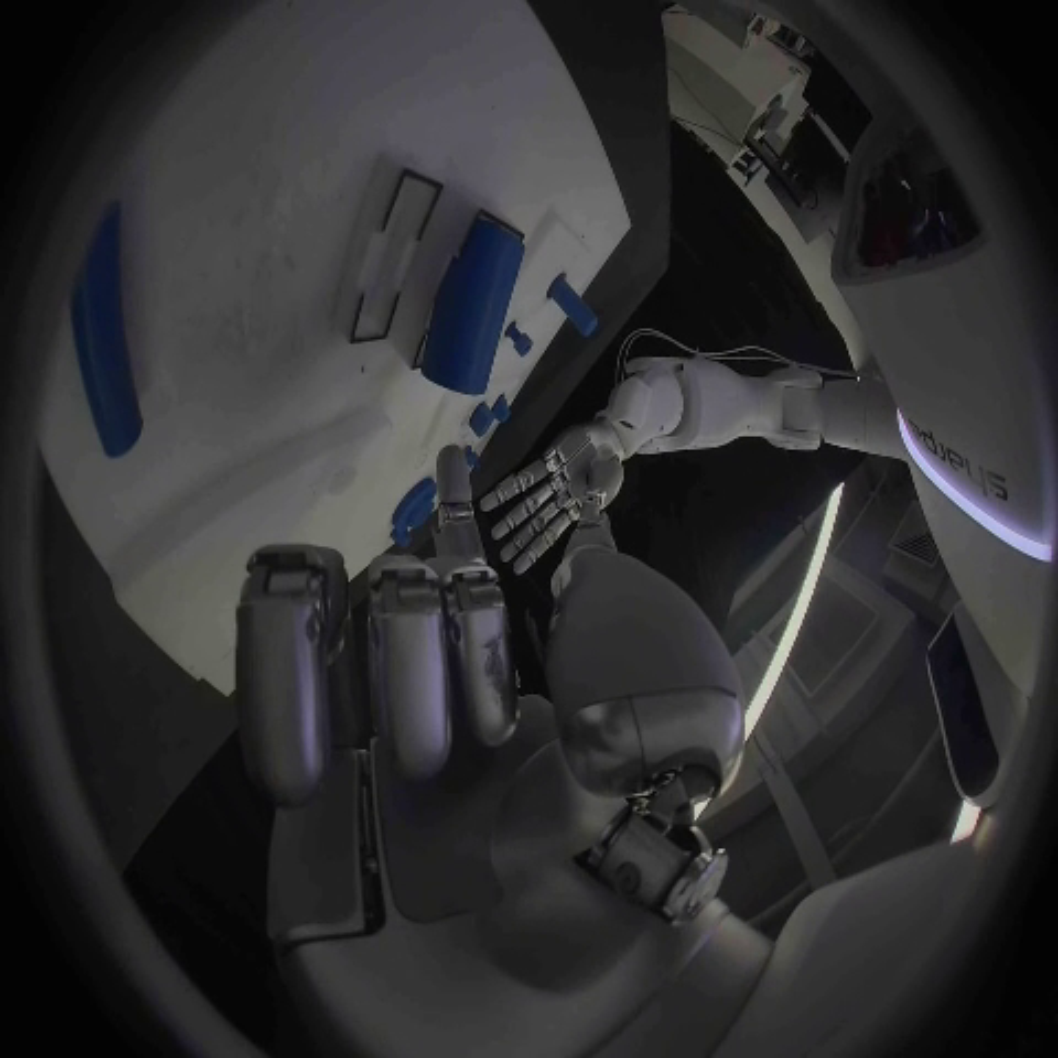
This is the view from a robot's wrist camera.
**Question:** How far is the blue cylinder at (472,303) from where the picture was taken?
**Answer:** 111 mm

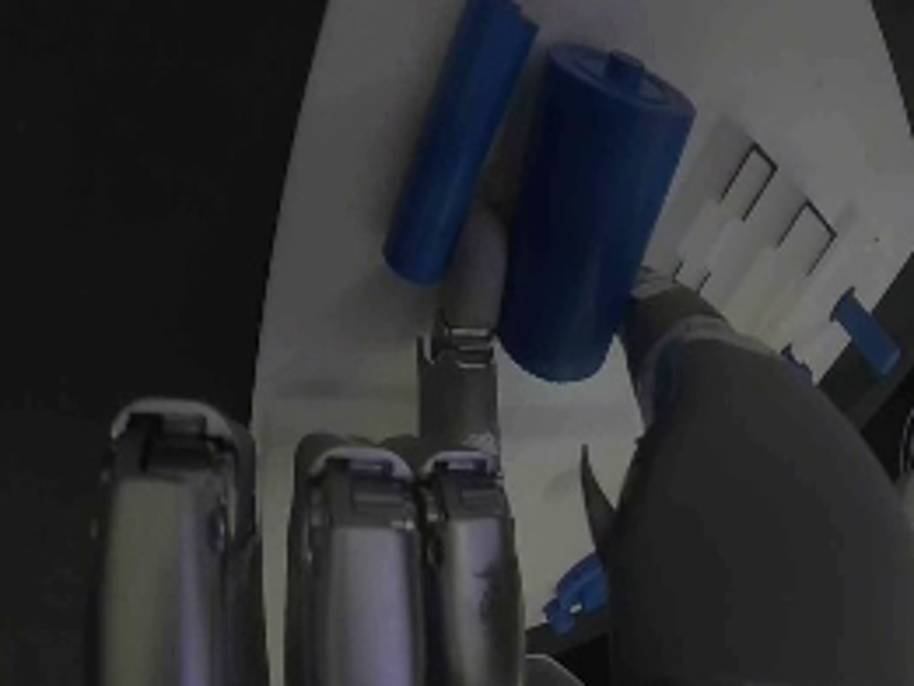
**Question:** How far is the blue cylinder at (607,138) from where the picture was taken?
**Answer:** 85 mm

